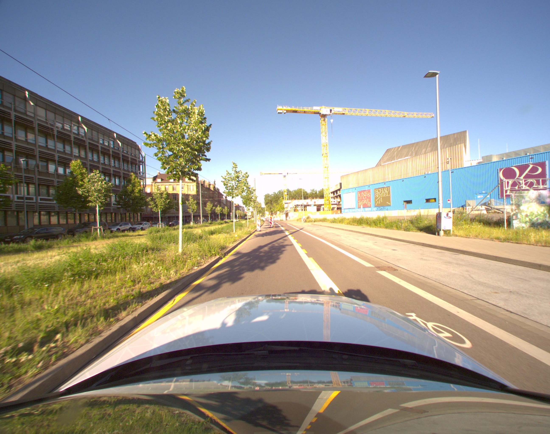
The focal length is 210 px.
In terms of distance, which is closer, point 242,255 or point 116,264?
point 116,264

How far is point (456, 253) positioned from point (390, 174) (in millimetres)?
68760

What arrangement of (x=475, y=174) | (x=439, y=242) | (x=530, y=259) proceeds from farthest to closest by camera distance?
1. (x=475, y=174)
2. (x=439, y=242)
3. (x=530, y=259)

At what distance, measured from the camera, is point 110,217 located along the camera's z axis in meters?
43.8

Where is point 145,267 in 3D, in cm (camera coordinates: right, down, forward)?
(-346, 133, 533)

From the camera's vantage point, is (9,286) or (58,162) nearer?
(9,286)

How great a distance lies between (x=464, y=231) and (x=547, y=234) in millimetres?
2633

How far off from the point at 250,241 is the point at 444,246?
9462 mm

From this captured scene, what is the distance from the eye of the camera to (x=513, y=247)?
704 cm

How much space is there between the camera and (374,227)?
18404 mm

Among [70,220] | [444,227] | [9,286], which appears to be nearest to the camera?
[9,286]

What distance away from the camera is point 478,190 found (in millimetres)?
32571

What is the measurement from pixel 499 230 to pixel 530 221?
1612 millimetres

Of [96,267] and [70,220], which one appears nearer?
[96,267]

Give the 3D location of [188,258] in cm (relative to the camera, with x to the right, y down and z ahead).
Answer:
(-293, 137, 666)

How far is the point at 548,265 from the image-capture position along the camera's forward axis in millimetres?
4938

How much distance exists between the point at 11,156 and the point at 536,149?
75598mm

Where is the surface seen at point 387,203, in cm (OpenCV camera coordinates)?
(2487, -269, 4695)

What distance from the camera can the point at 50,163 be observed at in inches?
1304

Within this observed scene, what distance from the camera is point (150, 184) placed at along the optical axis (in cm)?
7858

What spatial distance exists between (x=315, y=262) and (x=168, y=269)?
4346 mm

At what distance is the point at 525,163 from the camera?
28168 mm

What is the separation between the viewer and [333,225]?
83.3 ft
